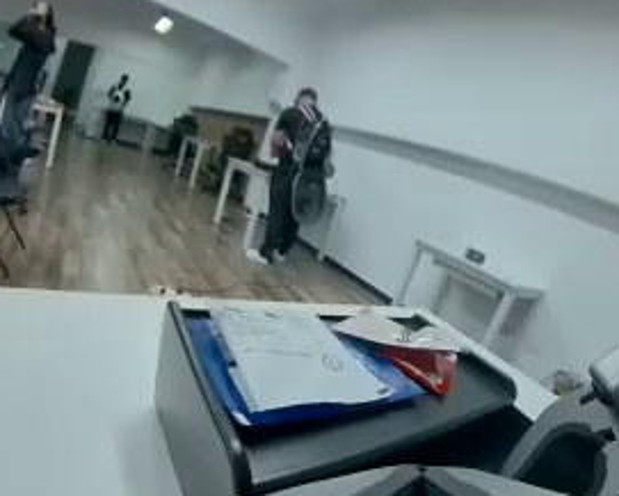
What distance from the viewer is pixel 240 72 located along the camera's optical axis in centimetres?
521.6

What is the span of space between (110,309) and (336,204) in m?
3.356

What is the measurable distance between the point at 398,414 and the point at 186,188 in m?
5.312

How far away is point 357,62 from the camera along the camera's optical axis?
3.623 metres

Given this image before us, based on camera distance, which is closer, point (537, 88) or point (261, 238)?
point (537, 88)

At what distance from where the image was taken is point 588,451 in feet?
0.428

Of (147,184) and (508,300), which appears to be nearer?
(508,300)

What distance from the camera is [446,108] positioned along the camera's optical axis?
267.0 centimetres

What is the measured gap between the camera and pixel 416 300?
2.739m

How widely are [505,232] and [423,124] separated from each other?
48.46 inches

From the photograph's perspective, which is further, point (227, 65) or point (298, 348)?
point (227, 65)

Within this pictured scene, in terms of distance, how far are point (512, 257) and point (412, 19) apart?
256.8 centimetres

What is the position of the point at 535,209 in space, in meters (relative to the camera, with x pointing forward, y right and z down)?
(2.033, 1.517, -0.314)

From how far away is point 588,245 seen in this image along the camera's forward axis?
5.631 feet

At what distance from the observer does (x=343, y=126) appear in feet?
12.020

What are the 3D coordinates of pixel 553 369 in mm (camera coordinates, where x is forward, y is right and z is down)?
(1790, 1583, 788)

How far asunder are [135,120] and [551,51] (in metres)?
5.760

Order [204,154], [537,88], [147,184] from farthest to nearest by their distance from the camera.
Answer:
[204,154], [147,184], [537,88]

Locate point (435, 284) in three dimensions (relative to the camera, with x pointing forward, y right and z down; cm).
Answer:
(260.2, 98.7, 28.1)

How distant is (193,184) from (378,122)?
3193 mm

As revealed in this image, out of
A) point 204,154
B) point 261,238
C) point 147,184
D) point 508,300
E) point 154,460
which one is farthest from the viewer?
point 204,154

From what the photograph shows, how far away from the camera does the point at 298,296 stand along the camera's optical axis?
2.647 meters

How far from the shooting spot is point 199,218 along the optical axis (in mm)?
3895
